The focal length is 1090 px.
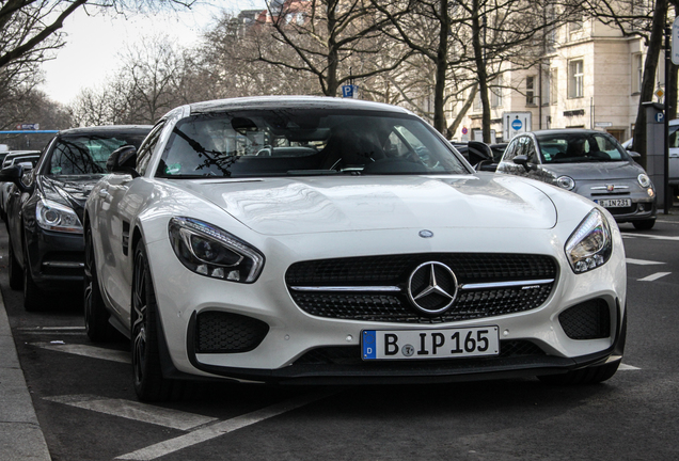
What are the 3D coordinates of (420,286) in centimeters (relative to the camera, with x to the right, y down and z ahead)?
(32, 22, 434)

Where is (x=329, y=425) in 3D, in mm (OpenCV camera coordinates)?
(-41, 779, 4348)

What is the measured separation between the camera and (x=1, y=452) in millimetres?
3895

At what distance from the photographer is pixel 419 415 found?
449 centimetres

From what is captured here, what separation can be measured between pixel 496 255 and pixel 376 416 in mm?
829

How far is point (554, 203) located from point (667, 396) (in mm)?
996

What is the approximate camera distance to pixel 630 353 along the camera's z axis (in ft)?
20.0

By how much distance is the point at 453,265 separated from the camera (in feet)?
14.4

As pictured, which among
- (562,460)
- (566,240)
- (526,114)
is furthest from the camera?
(526,114)

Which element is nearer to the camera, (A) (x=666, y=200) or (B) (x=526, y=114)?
(A) (x=666, y=200)

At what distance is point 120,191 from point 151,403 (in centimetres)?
169

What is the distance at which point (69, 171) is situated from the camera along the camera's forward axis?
9.95 m

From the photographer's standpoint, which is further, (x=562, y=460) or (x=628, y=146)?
(x=628, y=146)

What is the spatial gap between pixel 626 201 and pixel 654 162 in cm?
537

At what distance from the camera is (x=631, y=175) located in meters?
17.0

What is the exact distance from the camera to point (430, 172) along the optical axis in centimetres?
583

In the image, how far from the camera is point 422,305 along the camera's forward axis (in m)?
4.34

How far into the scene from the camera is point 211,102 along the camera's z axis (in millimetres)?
6504

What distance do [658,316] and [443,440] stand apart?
4.08 m

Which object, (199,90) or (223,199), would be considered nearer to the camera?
(223,199)

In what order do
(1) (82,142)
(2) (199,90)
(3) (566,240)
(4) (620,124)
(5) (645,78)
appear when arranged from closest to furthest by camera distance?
(3) (566,240), (1) (82,142), (5) (645,78), (4) (620,124), (2) (199,90)

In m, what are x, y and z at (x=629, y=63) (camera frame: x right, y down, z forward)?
(15.14, -8.73, 56.78)

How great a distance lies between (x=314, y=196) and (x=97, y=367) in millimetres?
1845
